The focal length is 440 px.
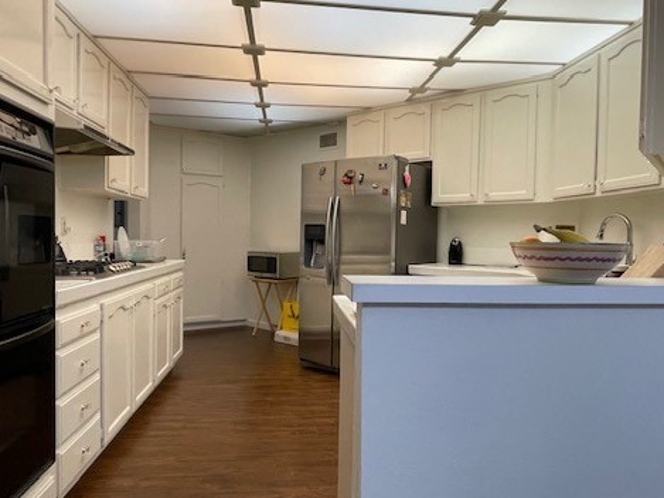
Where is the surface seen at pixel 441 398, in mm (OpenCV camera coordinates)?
(195, 268, 791)

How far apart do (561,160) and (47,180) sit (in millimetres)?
2906

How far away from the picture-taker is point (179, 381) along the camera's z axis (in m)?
3.35

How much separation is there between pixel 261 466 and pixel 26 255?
1438mm

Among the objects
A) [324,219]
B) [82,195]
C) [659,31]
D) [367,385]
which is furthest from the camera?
[324,219]

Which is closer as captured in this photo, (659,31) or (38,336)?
(659,31)

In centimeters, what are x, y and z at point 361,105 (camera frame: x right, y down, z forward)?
(26, -128, 393)

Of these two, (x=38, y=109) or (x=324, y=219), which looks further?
(x=324, y=219)

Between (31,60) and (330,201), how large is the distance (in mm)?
2438

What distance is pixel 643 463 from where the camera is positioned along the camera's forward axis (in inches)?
32.8

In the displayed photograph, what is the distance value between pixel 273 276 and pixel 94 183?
226cm

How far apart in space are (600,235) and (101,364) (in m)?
2.77

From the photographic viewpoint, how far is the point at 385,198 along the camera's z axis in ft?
11.5

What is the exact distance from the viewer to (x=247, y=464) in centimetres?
217

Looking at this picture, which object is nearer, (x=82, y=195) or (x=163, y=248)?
(x=82, y=195)

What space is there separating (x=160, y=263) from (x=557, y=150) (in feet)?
9.41

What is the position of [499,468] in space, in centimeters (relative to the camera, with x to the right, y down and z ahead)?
(30, 40, 80)

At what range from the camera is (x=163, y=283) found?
10.0 feet

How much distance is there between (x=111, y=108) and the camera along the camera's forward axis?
2.85m

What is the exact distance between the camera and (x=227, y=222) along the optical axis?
5.22 metres

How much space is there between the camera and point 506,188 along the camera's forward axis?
3.31 meters

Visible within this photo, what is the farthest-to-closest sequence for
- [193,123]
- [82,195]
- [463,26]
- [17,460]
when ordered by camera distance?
[193,123]
[82,195]
[463,26]
[17,460]

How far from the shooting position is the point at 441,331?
788 millimetres
